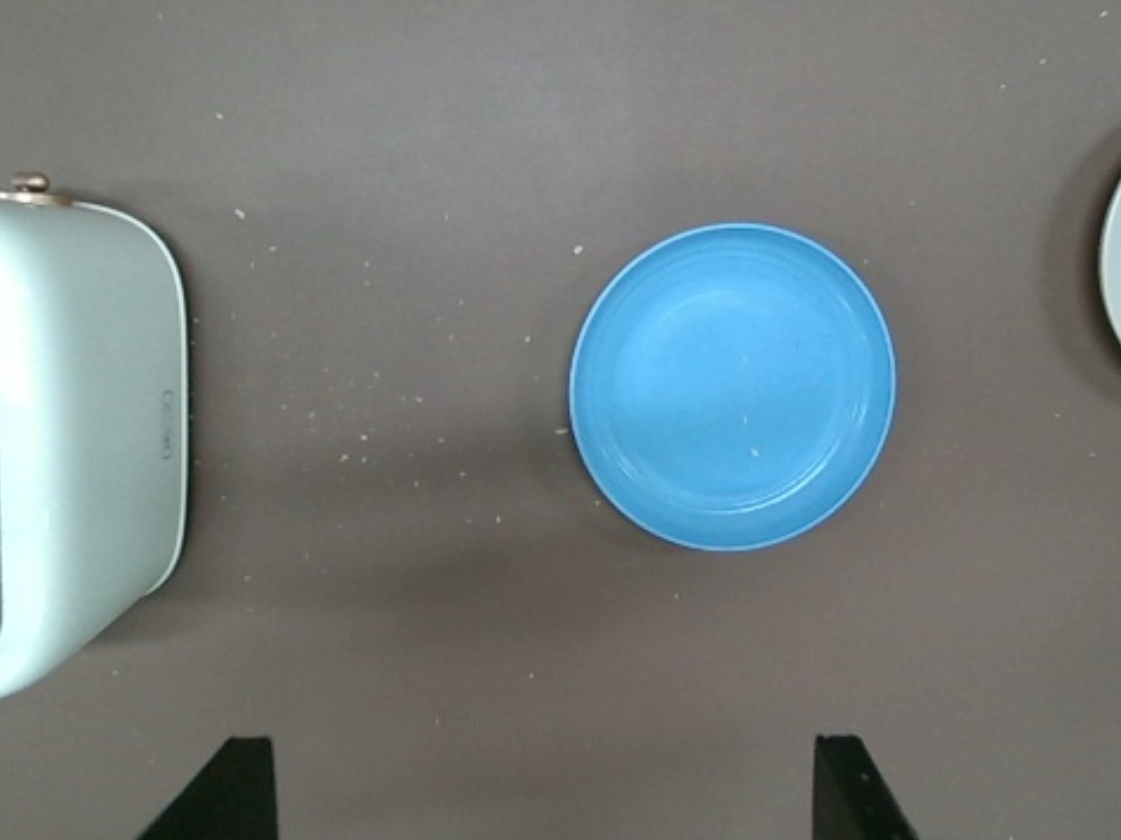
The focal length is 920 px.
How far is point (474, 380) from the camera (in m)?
0.554
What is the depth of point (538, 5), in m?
0.521
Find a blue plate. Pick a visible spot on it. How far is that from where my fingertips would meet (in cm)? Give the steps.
Where the fingertips would meet: pixel (548, 755), depth ≈ 16.4 cm
Blue plate: pixel (731, 363), depth ≈ 56.1 cm
Ahead = object depth − fingertip depth = 56.1 − 16.4 = 39.7 cm
Right of the fingertips ≈ 8.7 cm
Down from the fingertips ≈ -9.1 cm
Total distance = √(ahead² + right² + down²) = √(39.7² + 8.7² + (-9.1)²) = 41.6 cm
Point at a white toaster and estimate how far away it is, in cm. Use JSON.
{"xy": [41, 295], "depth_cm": 37.7}
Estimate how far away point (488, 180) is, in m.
0.535
